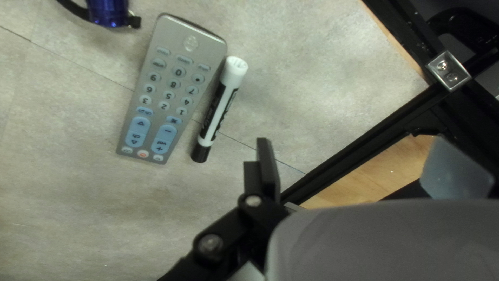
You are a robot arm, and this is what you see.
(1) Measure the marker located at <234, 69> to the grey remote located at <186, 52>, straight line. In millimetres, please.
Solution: about 42 mm
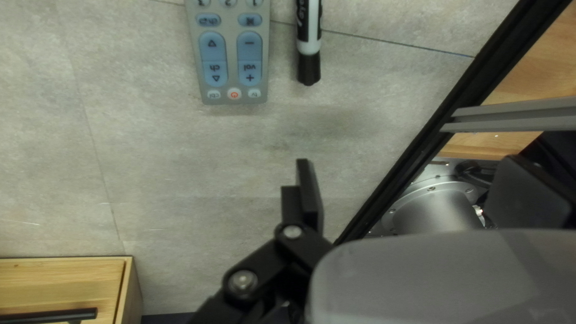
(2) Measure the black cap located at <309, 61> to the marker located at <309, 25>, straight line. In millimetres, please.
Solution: about 27 mm
